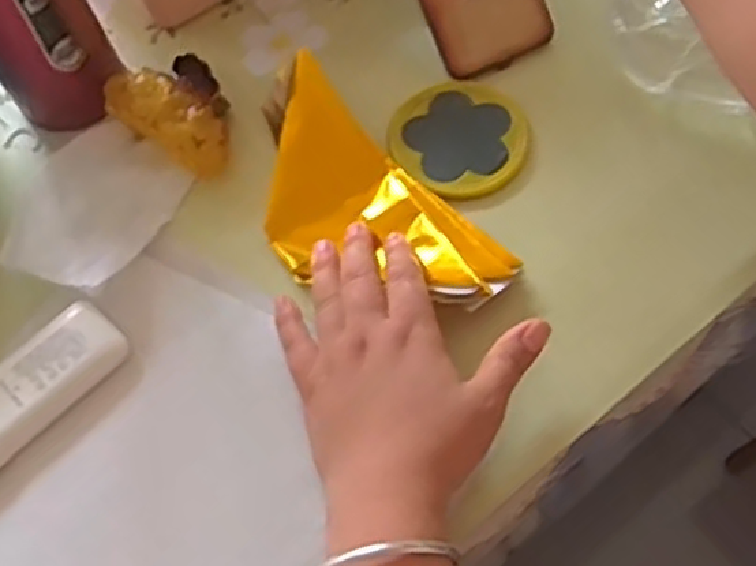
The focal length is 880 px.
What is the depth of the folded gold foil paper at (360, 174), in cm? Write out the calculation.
Endpoints: (289, 68), (508, 287)
Real size: about 17.5 cm
Size in the image = sqrt((508 - 289)^2 + (287 - 68)^2) = 310 px
Distance = focal length * real size / size in the image = 880 * 17.5 / 310 = 49.7 cm
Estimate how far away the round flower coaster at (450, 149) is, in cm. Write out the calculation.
Endpoints: (387, 140), (531, 140)
Real size: about 8.8 cm
Size in the image = 531 - 387 = 144 px
Distance = focal length * real size / size in the image = 880 * 8.8 / 144 = 53.8 cm
